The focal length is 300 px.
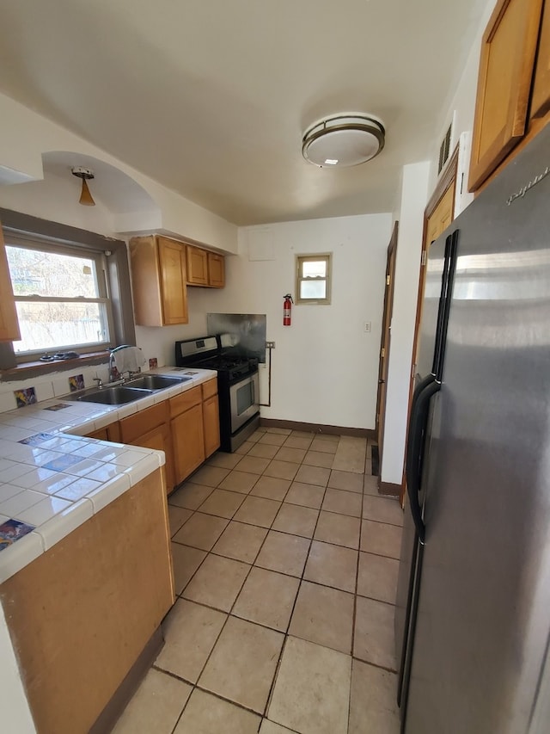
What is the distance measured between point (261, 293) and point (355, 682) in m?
3.22

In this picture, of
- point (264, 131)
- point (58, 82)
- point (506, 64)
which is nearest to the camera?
point (506, 64)

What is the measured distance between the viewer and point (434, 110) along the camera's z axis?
1473mm

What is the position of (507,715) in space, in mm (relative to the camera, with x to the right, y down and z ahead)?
(301, 451, 390)

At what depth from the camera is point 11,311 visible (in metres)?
1.42

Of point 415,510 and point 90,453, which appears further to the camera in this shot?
point 90,453

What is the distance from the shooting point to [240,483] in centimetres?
264

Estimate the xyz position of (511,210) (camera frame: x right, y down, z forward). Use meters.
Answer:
(0.35, -0.23, 0.44)

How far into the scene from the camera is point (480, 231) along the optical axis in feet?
1.84

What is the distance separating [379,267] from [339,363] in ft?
3.63

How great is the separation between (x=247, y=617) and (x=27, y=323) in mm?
2211

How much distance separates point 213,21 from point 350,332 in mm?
2671

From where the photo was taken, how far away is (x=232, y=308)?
3.71 meters

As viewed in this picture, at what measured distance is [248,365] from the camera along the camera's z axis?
3586 mm

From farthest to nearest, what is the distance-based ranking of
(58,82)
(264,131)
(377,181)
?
1. (377,181)
2. (264,131)
3. (58,82)

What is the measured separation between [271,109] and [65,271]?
180cm

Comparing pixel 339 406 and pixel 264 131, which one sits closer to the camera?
pixel 264 131

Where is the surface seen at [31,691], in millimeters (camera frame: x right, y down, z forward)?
(-677, 901, 837)

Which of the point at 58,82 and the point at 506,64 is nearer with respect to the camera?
the point at 506,64

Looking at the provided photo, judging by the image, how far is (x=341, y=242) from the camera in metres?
3.21

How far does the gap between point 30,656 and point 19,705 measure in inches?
3.6

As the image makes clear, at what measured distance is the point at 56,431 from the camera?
152 cm

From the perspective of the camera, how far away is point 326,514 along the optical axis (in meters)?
2.25
